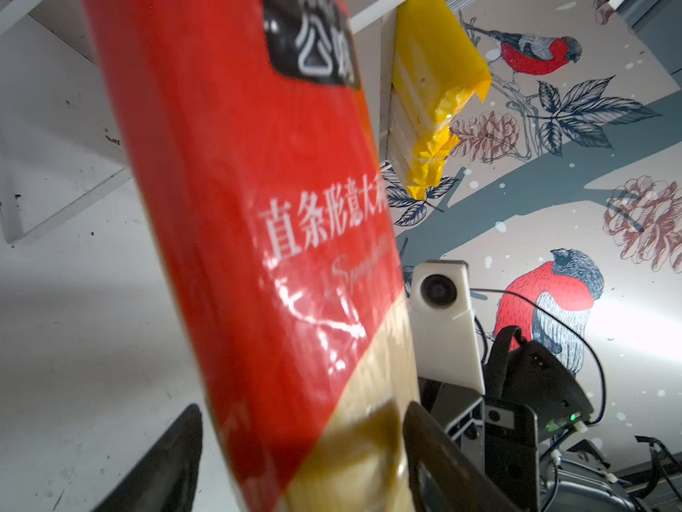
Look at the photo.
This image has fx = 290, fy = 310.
**If this photo were flipped horizontally, which side of the red spaghetti pack at column 233, row 80 would the top yellow pack at column 440, row 68 appear on, left or right?**
Left

**From the middle of the image, which direction, left or right, should a sideways sweep go so that it reaches the border having never met the red spaghetti pack at column 233, row 80?**
Right

**Which fits the blank to make this false, closer to or farther from: 'the red spaghetti pack at column 233, row 80 is ___ the camera than the top yellow pack at column 440, row 68'?**
Farther from

**If the red spaghetti pack at column 233, row 80 and the top yellow pack at column 440, row 68 swapped places, would the red spaghetti pack at column 233, row 80 look bigger to the camera afterward?**
No

